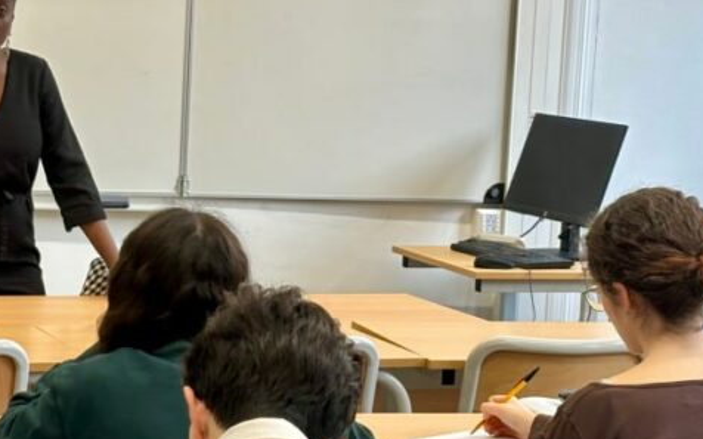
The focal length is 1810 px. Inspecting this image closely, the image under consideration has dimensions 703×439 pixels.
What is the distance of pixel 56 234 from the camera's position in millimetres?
5660

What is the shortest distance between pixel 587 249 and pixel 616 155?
9.49ft

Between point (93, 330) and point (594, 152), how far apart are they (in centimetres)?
228

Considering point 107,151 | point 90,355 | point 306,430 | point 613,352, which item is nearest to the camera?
point 306,430

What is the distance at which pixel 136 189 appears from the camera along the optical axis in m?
5.72

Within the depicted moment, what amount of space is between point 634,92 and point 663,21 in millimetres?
263

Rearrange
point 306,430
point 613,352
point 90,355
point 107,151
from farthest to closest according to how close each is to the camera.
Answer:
point 107,151 → point 613,352 → point 90,355 → point 306,430

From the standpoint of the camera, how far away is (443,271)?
620cm

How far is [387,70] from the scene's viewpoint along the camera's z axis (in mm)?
5996

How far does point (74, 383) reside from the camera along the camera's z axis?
2443mm

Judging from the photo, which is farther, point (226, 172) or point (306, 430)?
point (226, 172)

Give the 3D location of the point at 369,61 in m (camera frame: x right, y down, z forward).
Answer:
(0.06, -0.52, 5.96)

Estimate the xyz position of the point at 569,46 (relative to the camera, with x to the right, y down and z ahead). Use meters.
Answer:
(0.74, -0.59, 6.18)

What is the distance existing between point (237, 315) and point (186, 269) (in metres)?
0.61

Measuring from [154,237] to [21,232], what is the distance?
2059 millimetres

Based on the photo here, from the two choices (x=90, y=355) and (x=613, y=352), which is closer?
(x=90, y=355)

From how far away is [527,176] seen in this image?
5.91 meters

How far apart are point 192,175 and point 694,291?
11.0 feet

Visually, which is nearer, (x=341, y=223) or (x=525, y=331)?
(x=525, y=331)

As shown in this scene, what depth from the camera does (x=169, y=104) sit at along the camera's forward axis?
18.8 ft

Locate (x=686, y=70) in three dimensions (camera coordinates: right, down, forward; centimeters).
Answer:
(116, -52, 636)

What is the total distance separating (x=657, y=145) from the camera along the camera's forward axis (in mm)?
6360

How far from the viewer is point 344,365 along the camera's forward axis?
73.3 inches
